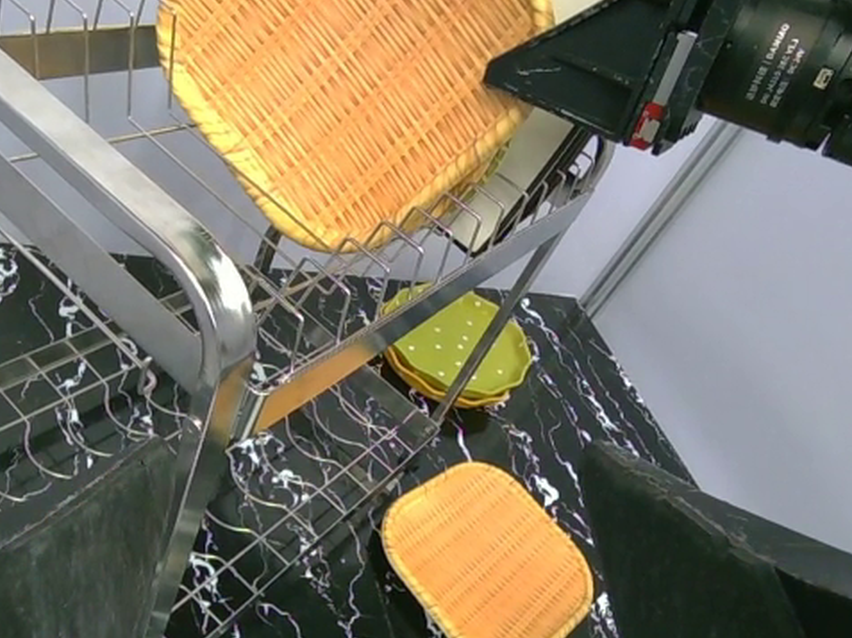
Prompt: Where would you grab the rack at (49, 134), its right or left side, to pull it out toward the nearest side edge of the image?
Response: left

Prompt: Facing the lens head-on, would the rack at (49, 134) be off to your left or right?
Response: right

